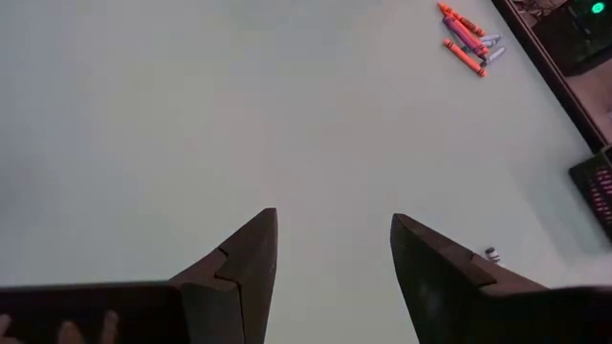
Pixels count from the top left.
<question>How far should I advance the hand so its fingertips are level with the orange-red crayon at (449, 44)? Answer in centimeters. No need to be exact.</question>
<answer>39 cm</answer>
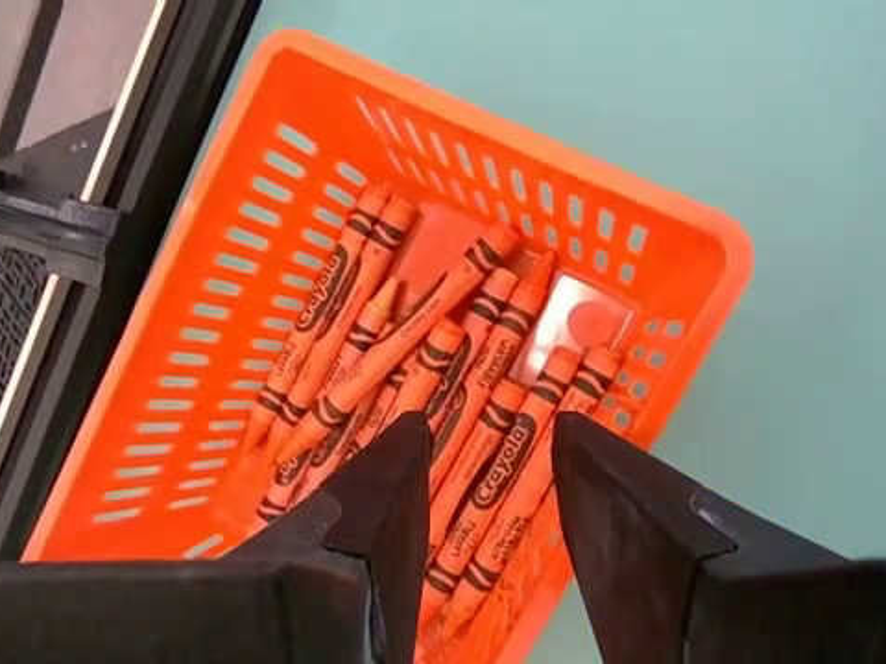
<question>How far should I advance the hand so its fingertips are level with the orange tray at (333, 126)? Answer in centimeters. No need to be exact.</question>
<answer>6 cm</answer>
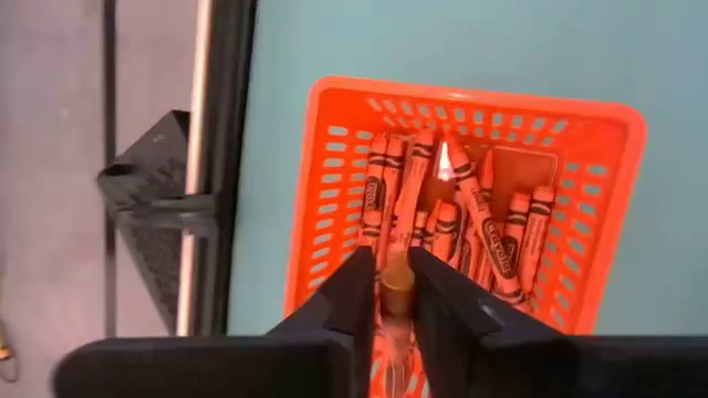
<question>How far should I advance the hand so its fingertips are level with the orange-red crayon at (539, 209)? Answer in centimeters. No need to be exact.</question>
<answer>4 cm</answer>
